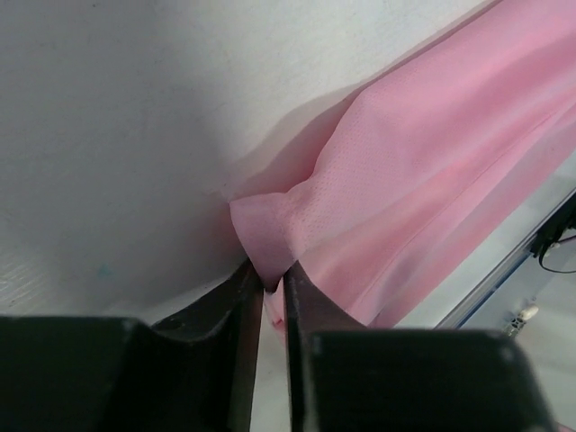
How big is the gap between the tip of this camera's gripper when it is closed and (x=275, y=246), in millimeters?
21

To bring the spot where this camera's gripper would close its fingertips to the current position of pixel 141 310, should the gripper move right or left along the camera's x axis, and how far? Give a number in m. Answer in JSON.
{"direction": "left", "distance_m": 0.047}

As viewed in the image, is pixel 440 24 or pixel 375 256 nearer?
pixel 440 24

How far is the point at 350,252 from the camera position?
0.574 ft

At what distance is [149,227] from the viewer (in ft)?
0.364

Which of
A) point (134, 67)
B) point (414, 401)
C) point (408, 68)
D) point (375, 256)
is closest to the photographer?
point (414, 401)

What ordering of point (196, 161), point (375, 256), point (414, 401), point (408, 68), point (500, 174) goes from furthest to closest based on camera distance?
point (500, 174) > point (375, 256) > point (408, 68) > point (196, 161) > point (414, 401)

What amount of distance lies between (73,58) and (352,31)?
8.5 cm

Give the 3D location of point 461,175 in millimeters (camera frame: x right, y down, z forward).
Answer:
(100, -25, 200)

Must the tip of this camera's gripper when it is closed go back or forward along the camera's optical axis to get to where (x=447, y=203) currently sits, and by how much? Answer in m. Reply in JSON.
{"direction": "forward", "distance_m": 0.056}

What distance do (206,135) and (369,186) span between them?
2.77 inches

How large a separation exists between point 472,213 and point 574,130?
0.137 meters

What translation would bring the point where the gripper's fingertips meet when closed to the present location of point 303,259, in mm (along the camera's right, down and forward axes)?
(13, 0, 1)

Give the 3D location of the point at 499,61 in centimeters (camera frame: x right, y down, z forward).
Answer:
(10.5, -7.8, 17.2)

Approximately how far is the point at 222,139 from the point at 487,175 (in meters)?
0.177

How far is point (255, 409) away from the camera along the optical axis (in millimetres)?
232

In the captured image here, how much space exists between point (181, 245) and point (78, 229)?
0.033 metres

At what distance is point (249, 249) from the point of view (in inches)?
5.24

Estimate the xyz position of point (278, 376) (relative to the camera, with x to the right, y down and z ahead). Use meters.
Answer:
(-0.005, 0.103, 0.227)

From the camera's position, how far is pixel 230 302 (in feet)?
0.297

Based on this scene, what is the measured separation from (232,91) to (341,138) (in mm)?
47

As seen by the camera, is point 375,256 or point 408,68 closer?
point 408,68

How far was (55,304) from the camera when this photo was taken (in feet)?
0.345

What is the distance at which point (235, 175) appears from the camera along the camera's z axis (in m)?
0.120

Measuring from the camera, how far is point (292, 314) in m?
0.084

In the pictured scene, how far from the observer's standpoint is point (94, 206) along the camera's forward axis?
97 mm
